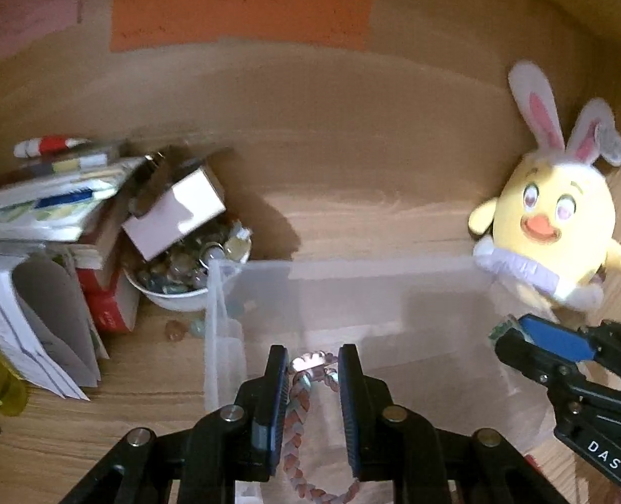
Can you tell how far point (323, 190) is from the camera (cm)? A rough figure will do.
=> About 30 cm.
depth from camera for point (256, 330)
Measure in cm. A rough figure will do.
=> 24 cm.
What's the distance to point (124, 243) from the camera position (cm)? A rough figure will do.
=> Its depth is about 21 cm.
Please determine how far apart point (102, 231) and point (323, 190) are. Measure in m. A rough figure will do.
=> 0.20 m or so.
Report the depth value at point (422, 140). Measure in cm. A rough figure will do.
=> I'd say 29 cm.
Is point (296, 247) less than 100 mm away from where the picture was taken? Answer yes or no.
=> No.
